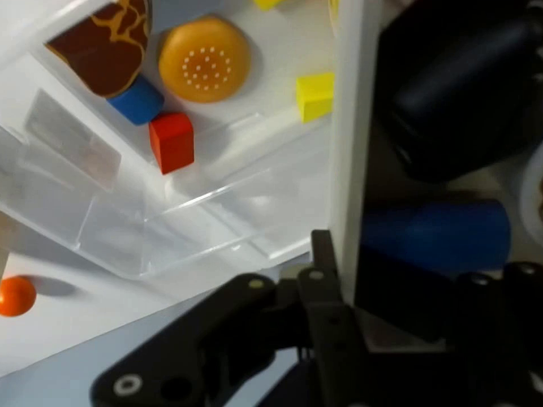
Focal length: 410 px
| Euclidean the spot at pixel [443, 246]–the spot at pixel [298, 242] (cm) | 36.6 |
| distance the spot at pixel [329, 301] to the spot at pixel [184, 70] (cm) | 24.2 |
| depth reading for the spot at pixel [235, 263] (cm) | 54.8 |
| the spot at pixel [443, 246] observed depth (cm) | 15.7 |
